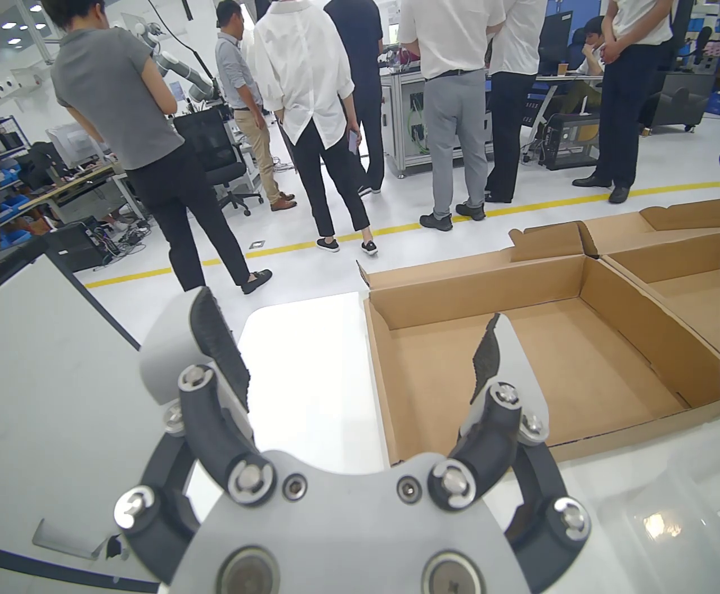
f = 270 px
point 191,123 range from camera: 261.4 cm
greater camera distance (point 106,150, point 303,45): Point 106,150
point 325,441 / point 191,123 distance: 342.8 cm
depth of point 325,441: 30.6 cm
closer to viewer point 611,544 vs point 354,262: Point 611,544
